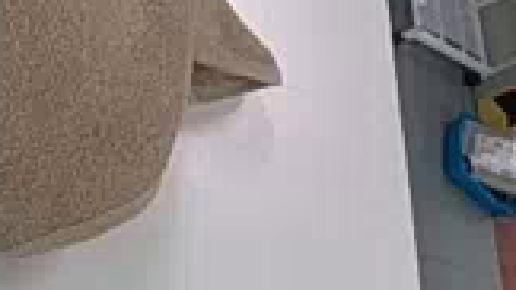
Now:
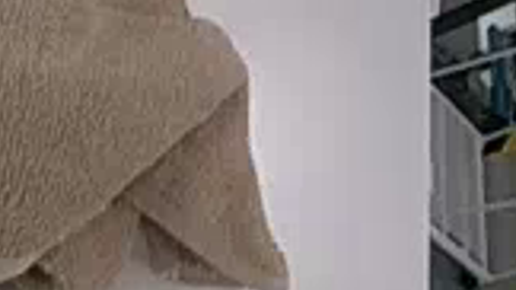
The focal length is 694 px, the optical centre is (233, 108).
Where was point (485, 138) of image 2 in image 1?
out of view
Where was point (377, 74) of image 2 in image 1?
out of view
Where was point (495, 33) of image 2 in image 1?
out of view
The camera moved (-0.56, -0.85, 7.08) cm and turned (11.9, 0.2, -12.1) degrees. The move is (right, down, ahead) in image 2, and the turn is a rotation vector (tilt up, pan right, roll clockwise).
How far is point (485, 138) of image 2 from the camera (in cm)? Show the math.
Match in image 1: out of view, so can't triangulate
Depth ≈ 248.6 cm
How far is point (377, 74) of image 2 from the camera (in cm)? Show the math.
Match in image 1: out of view, so can't triangulate
Depth ≈ 49.0 cm
